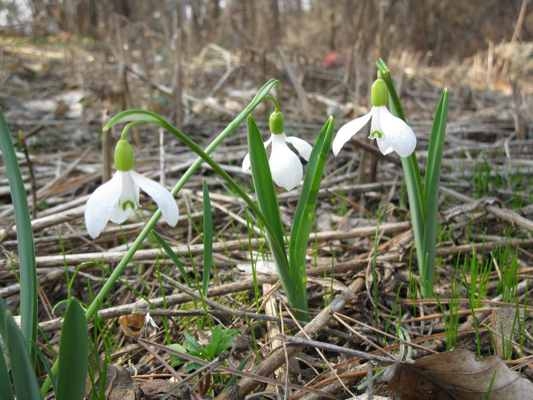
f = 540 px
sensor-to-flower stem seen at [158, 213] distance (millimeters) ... 191
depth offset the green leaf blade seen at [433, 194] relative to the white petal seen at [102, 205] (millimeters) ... 66
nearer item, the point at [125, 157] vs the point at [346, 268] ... point at [125, 157]
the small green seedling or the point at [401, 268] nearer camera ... small green seedling
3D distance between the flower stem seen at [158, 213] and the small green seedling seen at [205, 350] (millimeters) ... 53
